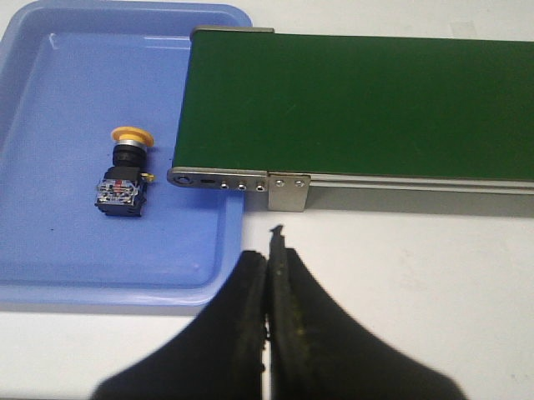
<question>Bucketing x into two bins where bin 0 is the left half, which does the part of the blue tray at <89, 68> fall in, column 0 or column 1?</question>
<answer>Column 0</answer>
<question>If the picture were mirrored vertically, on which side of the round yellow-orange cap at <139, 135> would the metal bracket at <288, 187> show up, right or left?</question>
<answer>Right</answer>
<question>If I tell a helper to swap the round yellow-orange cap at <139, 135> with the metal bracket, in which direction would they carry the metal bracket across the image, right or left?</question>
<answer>Left</answer>
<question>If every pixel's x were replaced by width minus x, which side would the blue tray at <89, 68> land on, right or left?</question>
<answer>Right</answer>
